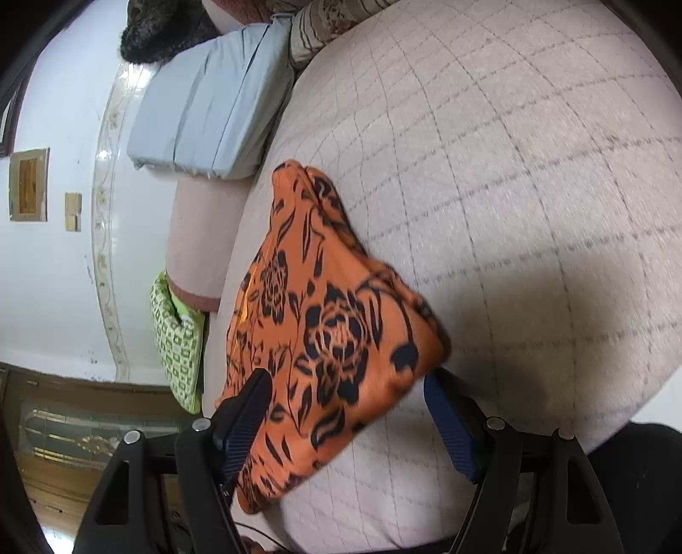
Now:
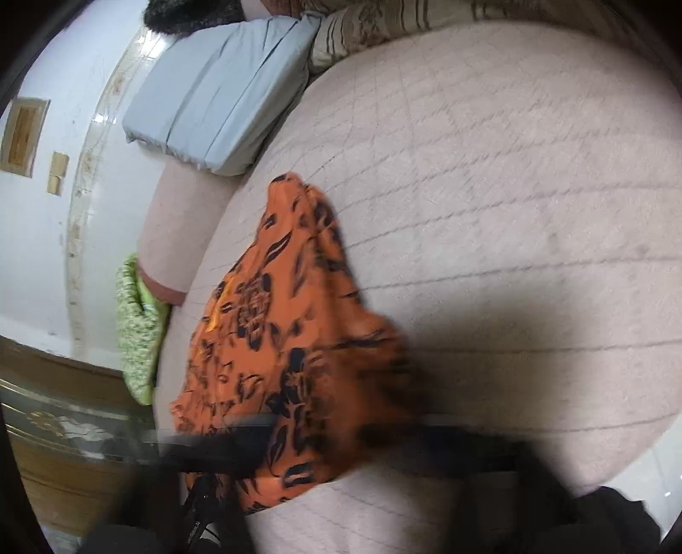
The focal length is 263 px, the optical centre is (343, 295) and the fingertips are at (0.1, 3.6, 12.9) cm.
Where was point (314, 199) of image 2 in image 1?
[312, 177]
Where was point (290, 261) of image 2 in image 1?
[298, 232]
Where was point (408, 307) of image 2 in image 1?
[403, 246]
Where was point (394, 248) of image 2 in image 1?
[384, 199]
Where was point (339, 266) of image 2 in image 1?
[342, 227]
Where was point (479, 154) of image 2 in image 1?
[442, 98]
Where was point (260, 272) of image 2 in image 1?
[275, 252]
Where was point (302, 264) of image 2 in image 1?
[307, 229]
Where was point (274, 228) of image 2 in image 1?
[282, 211]
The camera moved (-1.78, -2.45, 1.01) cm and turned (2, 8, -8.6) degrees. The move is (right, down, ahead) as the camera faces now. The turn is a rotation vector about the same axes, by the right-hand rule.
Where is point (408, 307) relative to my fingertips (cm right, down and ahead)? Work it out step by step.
Match in image 1: (403, 246)
Lens distortion: small
With the camera's turn undone = (403, 246) rotated by (-2, -8, 8.6) degrees = (371, 263)
Parallax in y = 263 - 307 = -44 px
Pixels from centre = 263 - 295 = -32 px
Depth = (focal length * move down - pixels from centre * move ahead) / parallax = (263 * (-2.45) - (-32) * 1.01) / (-44) = (-644.35 - (-32.32)) / (-44) = -612.03 / (-44) = 13.9 cm
Right of the camera = (x - centre x) * depth / focal length = (408 - 343) * 13.9 / 263 = 3.4 cm
Down from the camera = (y - centre y) * depth / focal length = (307 - 295) * 13.9 / 263 = 0.6 cm
Offset = (right, down, depth) - fingertips = (3.4, 0.6, 13.9) - (0.1, 3.6, 12.9) = (3.3, -3.0, 1.0) cm
Would closing now pinch that exact spot? no
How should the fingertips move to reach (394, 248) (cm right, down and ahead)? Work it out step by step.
Match in image 1: (384, 199)
Lens distortion: small
With the camera's turn undone = (384, 199) rotated by (-2, -8, 8.6) degrees = (360, 215)
Parallax in x = 360 - 394 = -34 px
Pixels from centre = 360 - 343 = 17 px
Depth = (focal length * move right - pixels from centre * move ahead) / parallax = (263 * (-1.78) - 17 * 1.01) / (-34) = (-468.14 - 17.17) / (-34) = -485.31 / (-34) = 14.3 cm
Right of the camera = (x - centre x) * depth / focal length = (394 - 343) * 14.3 / 263 = 2.8 cm
Down from the camera = (y - centre y) * depth / focal length = (248 - 295) * 14.3 / 263 = -2.6 cm
Offset = (right, down, depth) - fingertips = (2.8, -2.6, 14.3) - (0.1, 3.6, 12.9) = (2.7, -6.2, 1.4) cm
Would closing now pinch that exact spot? no
